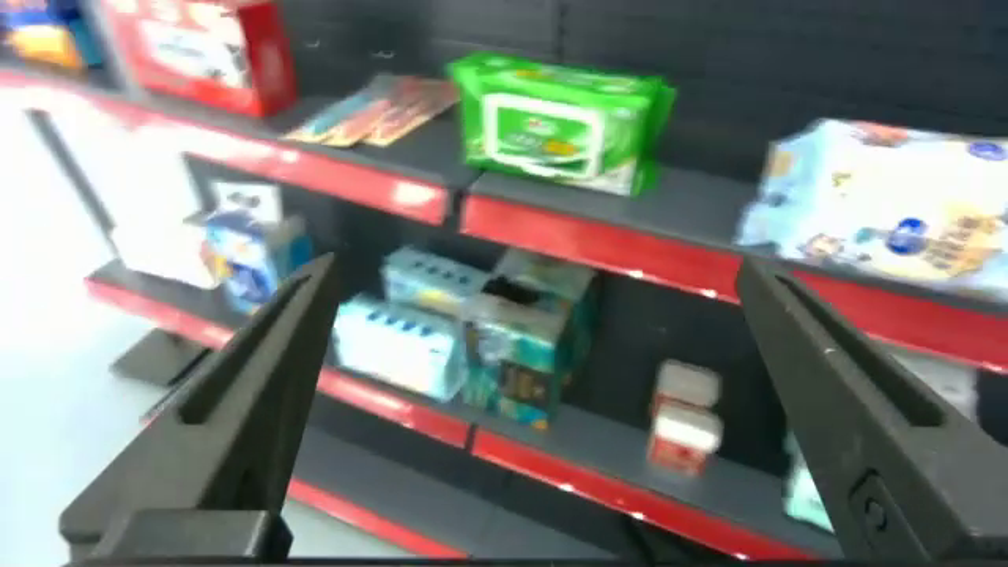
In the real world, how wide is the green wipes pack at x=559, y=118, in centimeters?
11 centimeters.

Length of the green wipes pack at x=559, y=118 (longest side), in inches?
7 inches.

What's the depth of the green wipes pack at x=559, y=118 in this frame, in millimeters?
469 millimeters.

